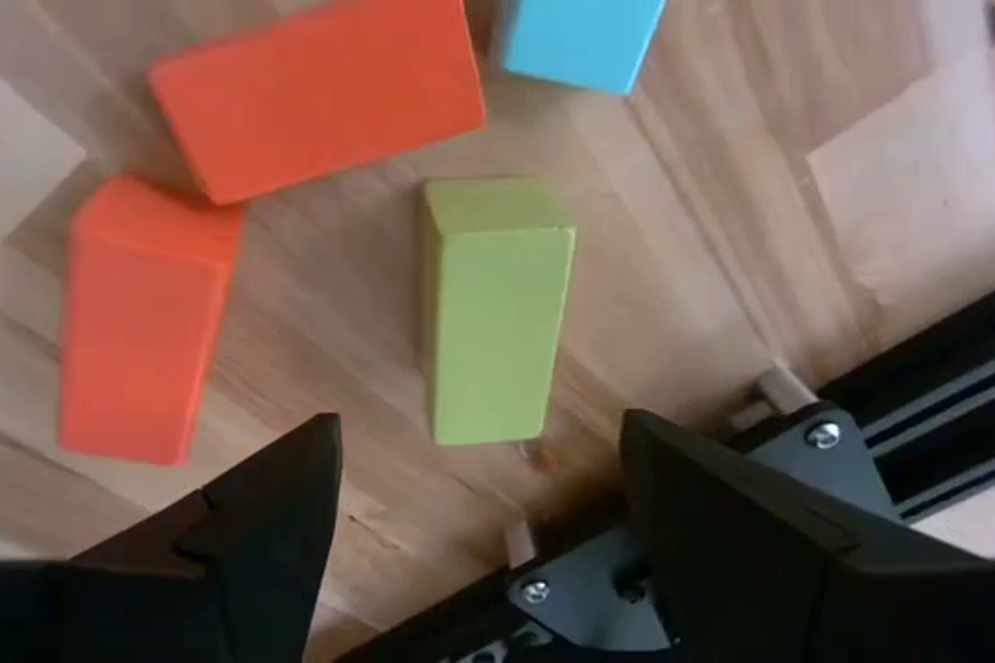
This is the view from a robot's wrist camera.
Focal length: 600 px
Always grabbing the leftmost remaining item in view, which of the red-orange bar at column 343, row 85 or the light blue block at column 573, row 43 gets picked second?

the light blue block

In 'from the camera, the light blue block at column 573, row 43 is on the ___ of the red-orange bar', which option is correct, right or left?

right

